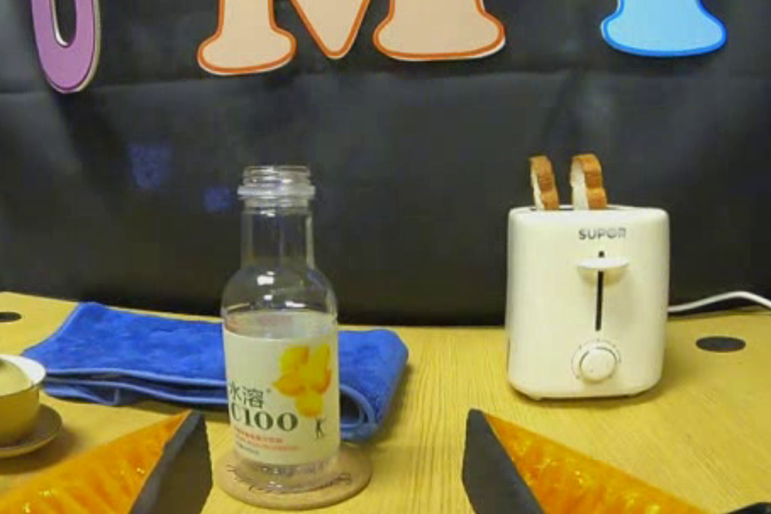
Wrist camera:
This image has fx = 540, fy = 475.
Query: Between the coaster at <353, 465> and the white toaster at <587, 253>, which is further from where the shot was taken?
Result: The white toaster
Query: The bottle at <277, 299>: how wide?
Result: 58 mm
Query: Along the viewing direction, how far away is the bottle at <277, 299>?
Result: 264 mm
